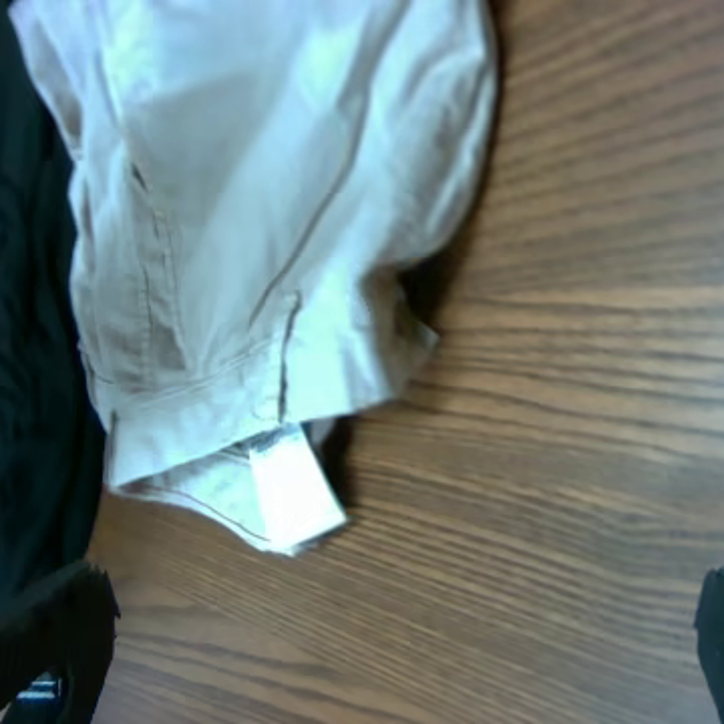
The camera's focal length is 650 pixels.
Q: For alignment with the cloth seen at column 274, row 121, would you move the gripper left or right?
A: Pretty sure it's left.
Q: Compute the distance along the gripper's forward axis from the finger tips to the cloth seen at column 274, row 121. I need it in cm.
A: 21.8 cm along the approach axis.
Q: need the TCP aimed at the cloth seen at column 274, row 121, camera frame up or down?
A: Direction: up.
